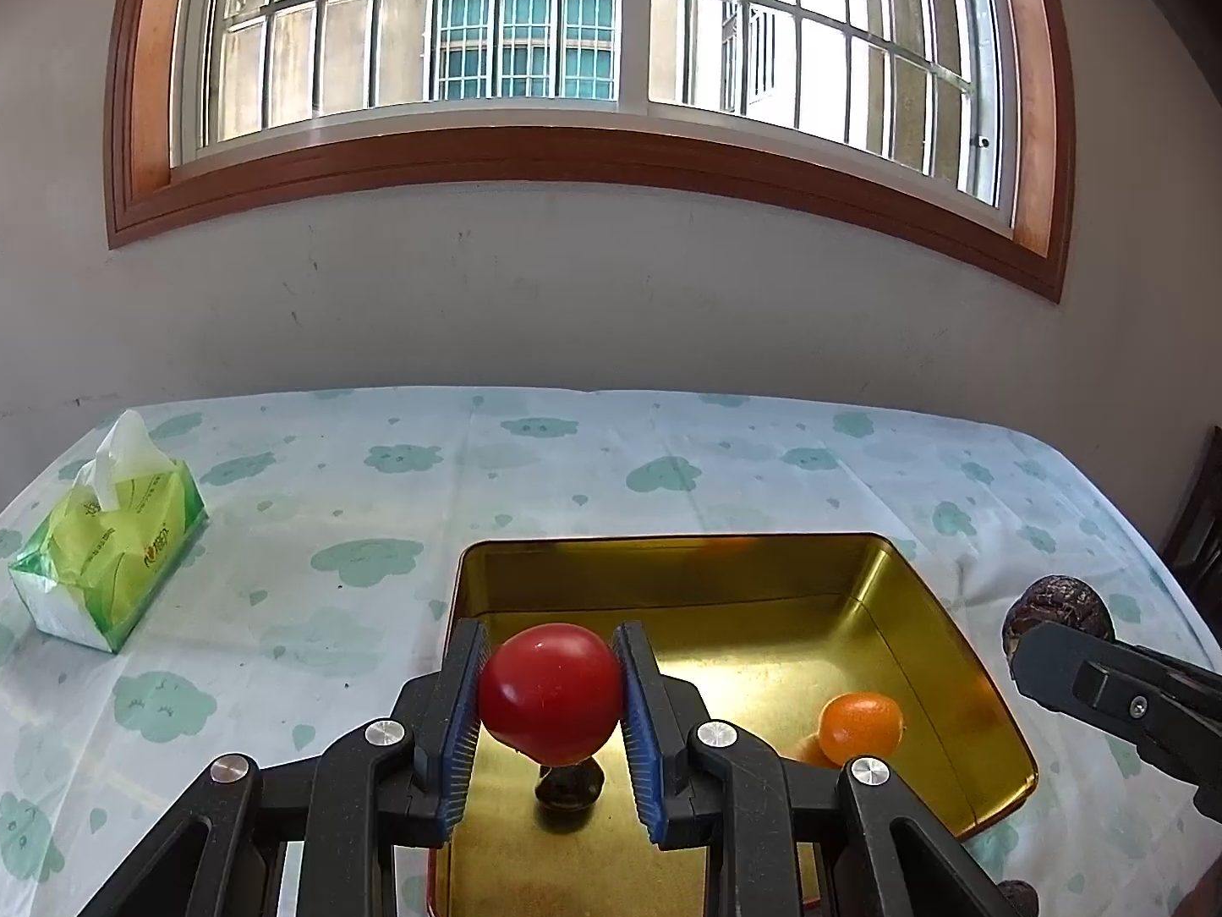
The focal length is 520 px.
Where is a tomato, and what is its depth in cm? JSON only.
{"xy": [552, 688], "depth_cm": 9.6}
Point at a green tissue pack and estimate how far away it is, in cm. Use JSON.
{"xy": [101, 554], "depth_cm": 21.4}
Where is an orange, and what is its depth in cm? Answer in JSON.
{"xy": [863, 722], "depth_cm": 17.6}
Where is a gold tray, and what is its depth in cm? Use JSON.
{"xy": [778, 623], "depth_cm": 26.5}
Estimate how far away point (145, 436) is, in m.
0.250
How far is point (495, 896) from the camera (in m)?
0.147
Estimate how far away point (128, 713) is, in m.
0.186
